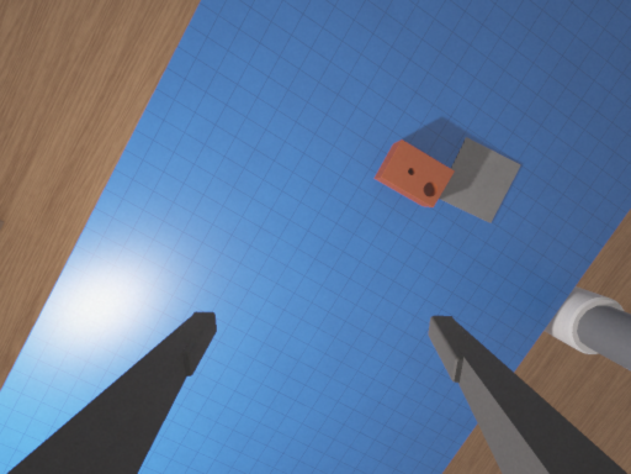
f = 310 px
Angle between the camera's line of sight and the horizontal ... 80°
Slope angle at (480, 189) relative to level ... 0°
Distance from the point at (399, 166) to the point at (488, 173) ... 14cm
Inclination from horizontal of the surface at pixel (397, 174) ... 0°
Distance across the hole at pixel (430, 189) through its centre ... 2cm
